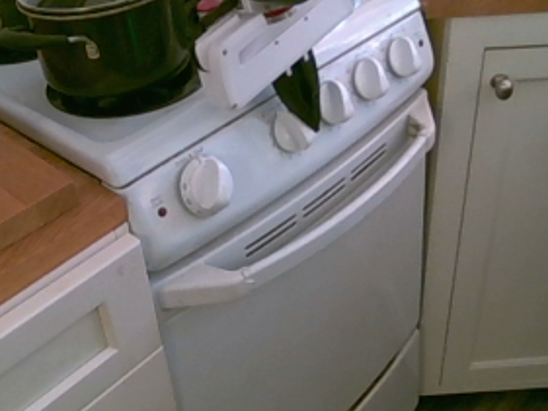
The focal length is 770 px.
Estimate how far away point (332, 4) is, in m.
0.791
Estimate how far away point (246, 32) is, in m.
0.721
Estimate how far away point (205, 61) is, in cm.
71.7
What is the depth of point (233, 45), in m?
0.715
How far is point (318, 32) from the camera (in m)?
0.789
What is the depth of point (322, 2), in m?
0.781
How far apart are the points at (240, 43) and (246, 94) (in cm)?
5.2
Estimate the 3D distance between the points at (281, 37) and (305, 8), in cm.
4.2
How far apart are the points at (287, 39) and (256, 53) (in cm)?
4.2
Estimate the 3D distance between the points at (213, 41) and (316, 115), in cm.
17.8
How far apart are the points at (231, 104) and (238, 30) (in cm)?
7.1
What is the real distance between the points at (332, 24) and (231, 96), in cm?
14.7
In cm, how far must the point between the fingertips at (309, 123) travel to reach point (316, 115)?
1.7
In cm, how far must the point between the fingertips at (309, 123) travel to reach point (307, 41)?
10.6
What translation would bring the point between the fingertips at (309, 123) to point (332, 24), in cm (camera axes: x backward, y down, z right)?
5.0, -10.1, 2.1
